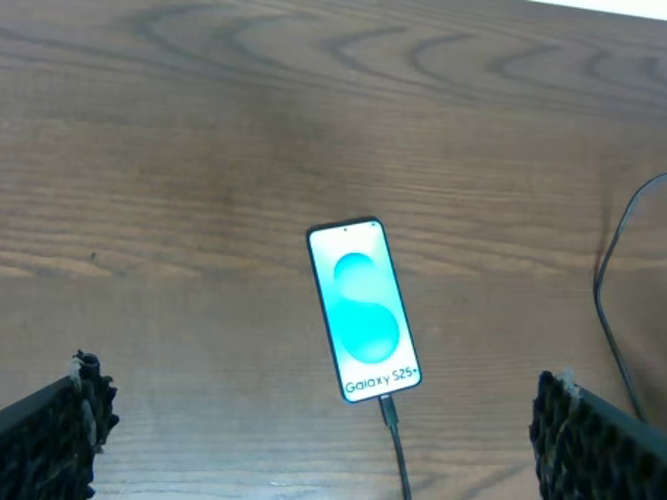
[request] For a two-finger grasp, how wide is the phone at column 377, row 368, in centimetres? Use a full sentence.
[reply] Width-wise, the phone at column 377, row 368 comes in at 7.5 centimetres.
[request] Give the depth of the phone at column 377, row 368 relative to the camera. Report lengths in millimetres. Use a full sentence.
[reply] The phone at column 377, row 368 is at a depth of 416 millimetres.
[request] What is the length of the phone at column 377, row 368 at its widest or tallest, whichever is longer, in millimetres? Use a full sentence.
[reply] Based on the photo, the length of the phone at column 377, row 368 is estimated at 158 millimetres.
